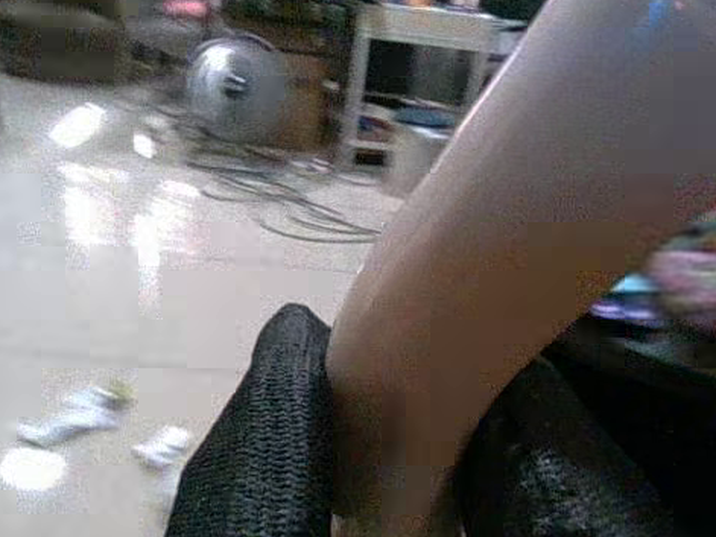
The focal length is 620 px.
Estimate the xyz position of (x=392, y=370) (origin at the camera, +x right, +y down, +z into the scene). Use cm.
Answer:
(0.4, 1.1, 6.8)

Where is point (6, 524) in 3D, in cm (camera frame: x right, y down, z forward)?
(-52.1, 37.9, 88.3)

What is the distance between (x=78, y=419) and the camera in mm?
1084

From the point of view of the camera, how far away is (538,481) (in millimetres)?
60

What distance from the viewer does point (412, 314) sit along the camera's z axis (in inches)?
2.57

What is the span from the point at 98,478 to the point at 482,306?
1.071 metres

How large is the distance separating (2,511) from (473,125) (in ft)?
3.507

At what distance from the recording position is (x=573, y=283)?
6.3cm

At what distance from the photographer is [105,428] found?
1.081m

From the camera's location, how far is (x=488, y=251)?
0.203ft

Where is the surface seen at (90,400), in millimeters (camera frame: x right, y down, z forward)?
(-502, 249, 1131)

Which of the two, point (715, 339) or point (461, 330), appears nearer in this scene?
point (461, 330)

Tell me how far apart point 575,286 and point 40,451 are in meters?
1.144

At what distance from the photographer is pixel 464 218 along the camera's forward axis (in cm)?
6.3

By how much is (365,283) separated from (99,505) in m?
1.019

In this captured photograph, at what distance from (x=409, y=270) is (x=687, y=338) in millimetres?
981

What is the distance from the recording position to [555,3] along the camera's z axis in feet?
0.225

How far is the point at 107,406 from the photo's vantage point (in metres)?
1.128

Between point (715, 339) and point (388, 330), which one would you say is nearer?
point (388, 330)
